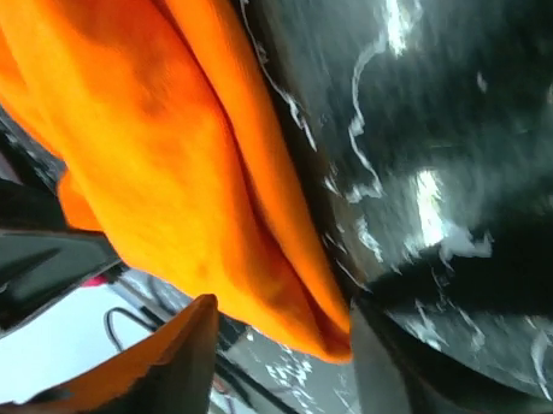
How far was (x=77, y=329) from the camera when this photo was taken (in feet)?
2.672

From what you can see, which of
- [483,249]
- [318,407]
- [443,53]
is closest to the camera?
[443,53]

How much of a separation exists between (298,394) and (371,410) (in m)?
0.233

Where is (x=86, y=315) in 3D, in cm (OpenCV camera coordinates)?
(-33.5, 19.2, 82.3)

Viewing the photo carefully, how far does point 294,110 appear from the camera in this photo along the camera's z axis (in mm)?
103

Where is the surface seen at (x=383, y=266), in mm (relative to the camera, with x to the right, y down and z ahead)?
(28, 16, 122)

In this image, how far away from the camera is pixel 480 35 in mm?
63

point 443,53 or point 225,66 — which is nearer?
point 443,53

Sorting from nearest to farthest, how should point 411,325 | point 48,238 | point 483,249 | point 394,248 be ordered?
1. point 483,249
2. point 394,248
3. point 411,325
4. point 48,238

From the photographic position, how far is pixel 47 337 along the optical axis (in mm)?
780

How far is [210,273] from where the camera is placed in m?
0.154

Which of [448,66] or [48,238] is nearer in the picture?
[448,66]

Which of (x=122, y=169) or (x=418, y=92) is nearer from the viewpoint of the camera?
(x=418, y=92)

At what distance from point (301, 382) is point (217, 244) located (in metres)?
0.192

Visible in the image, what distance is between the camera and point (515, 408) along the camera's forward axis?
5.9 centimetres

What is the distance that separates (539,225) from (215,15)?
0.225 ft

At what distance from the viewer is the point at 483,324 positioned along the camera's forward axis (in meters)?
0.108

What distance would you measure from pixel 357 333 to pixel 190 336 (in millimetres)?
50

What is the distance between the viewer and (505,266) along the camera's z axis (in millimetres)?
90

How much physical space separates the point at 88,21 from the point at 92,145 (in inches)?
1.42

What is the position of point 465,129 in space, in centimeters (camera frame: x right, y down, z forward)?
(3.0, -1.2, 7.5)

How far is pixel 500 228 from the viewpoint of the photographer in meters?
0.084

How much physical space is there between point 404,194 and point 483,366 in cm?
5.8
